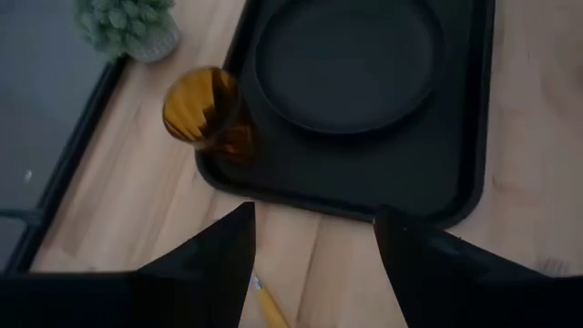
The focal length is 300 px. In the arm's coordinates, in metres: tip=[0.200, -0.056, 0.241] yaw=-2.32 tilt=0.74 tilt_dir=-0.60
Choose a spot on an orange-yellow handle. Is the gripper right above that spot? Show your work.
Orange-yellow handle: pixel (271, 311)
Where the gripper would land: (333, 262)
Error right in the picture ≈ -0.070 m
Error up in the picture ≈ -0.051 m
Picture right, in the arm's axes = (cos(yaw), sin(yaw)) = (cos(-2.32), sin(-2.32)) = (-0.681, -0.732)
Picture up, in the arm's axes = (-sin(yaw), cos(yaw)) = (0.732, -0.681)
Move = error right · picture right + error up · picture up = -0.070 · (-0.681, -0.732) + (-0.051) · (0.732, -0.681) = (0.010, 0.086) m
New position = tip + move = (0.200, -0.056) + (0.010, 0.086) = (0.210, 0.030) m
Length of the move = √(0.010² + 0.086²) = 0.087 m
Lined up (within 0.02 m)? 0.087 ≥ 0.02, so no
